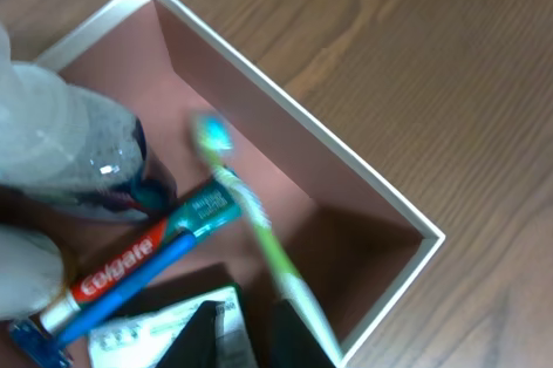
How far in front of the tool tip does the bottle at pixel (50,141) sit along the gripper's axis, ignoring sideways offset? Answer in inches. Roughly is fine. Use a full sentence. The fingertips would come level with the bottle at pixel (50,141) after a forward move of 2 in.
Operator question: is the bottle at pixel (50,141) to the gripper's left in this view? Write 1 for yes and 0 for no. 1
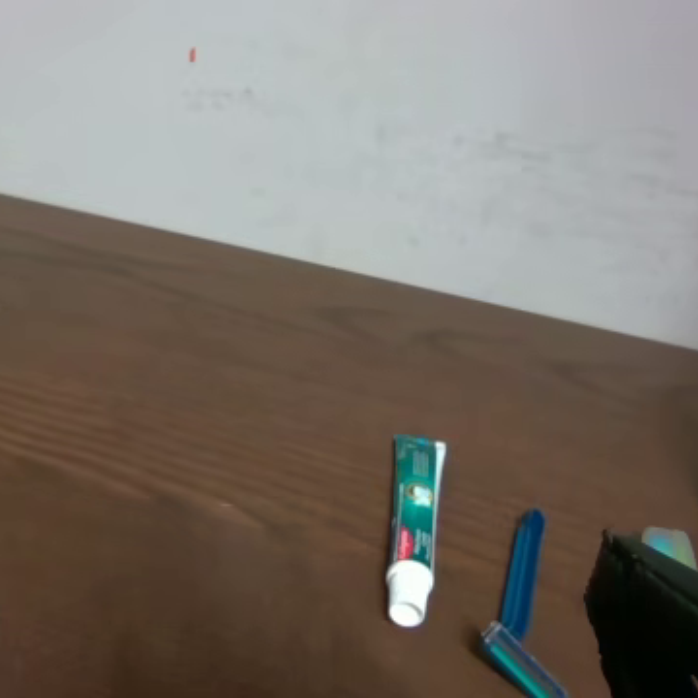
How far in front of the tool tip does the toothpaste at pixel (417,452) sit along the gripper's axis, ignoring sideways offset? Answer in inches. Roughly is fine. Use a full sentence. The fingertips would come level with the toothpaste at pixel (417,452) after a forward move of 9 in.
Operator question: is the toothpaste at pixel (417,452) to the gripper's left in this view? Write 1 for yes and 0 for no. 0
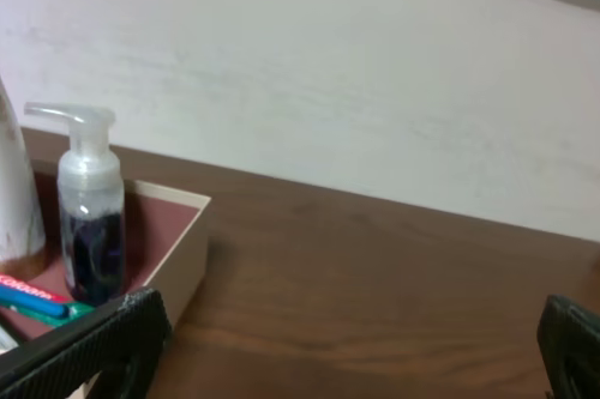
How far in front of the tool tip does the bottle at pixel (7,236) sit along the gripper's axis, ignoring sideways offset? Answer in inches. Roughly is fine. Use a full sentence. The fingertips would come level with the bottle at pixel (7,236) after a forward move of 7 in.
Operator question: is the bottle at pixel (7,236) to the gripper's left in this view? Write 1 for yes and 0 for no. 1
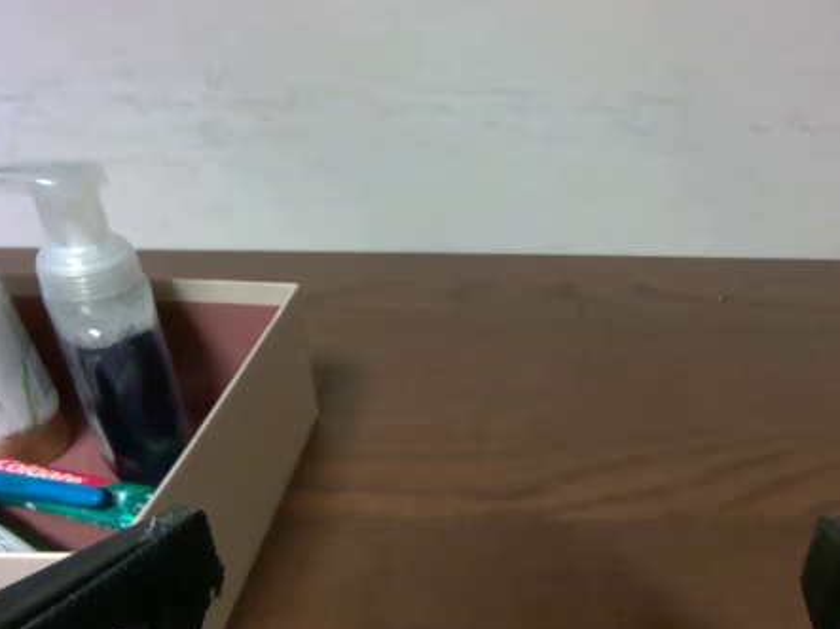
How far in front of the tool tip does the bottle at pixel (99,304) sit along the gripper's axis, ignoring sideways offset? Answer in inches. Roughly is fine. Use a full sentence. The fingertips would come level with the bottle at pixel (99,304) after a forward move of 7 in.
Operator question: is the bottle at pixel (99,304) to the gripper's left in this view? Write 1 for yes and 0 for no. 1
